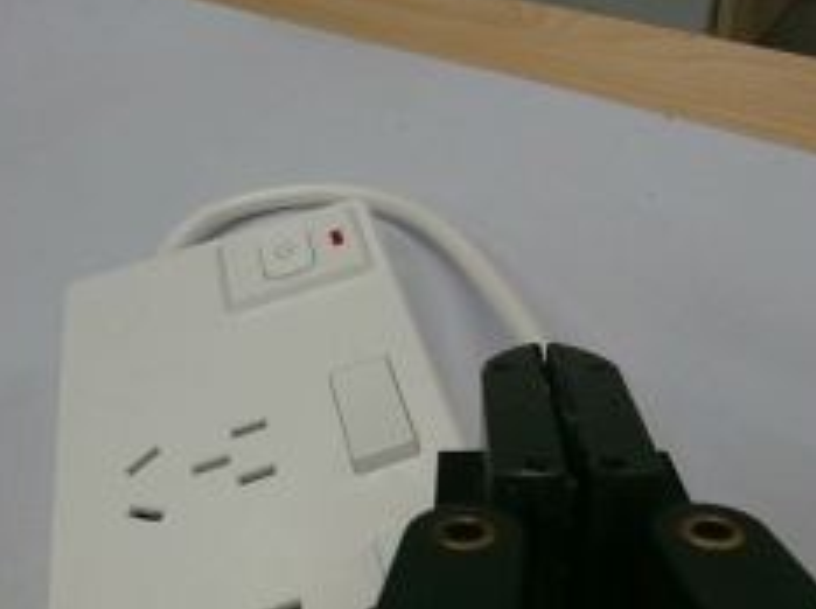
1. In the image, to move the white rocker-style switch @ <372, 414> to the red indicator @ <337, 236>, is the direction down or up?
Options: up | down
up
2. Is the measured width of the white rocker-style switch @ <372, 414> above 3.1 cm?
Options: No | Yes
No
